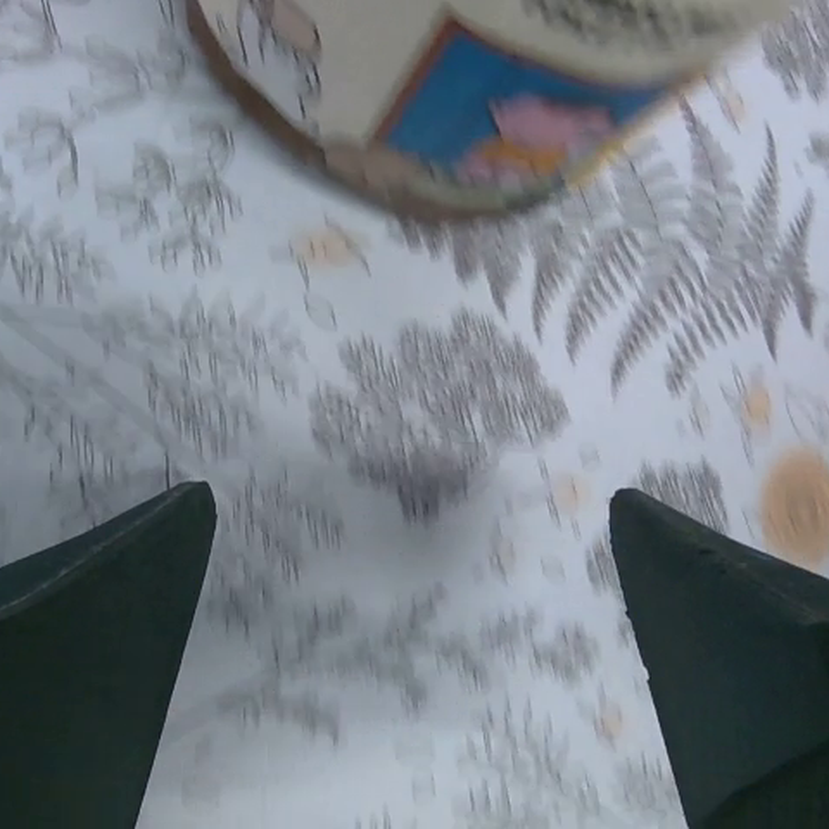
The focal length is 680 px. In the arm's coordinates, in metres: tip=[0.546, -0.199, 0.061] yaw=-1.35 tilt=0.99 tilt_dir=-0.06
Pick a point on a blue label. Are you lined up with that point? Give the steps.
Blue label: at (465, 69)
Spot straight below the gripper: (363, 495)
Offset right in the image ≈ -0.008 m, after correcting for the viewing angle (in raw pixels, the point is right of the landing spot)
Offset up in the image ≈ 0.074 m
Image right, in the arm's axes = (cos(yaw), sin(yaw)) = (cos(-1.35), sin(-1.35)) = (0.219, -0.976)
Image up, in the arm's axes = (-sin(yaw), cos(yaw)) = (0.976, 0.219)
Move = offset right × image right + offset up × image up = -0.008 × (0.219, -0.976) + 0.074 × (0.976, 0.219) = (0.070, 0.024) m
Target = tip + move = (0.546, -0.199) + (0.070, 0.024) = (0.616, -0.175) m
Distance to move = √(0.070² + 0.024²) = 0.074 m
Lined up (within 0.02 m)? 0.074 ≥ 0.02, so no
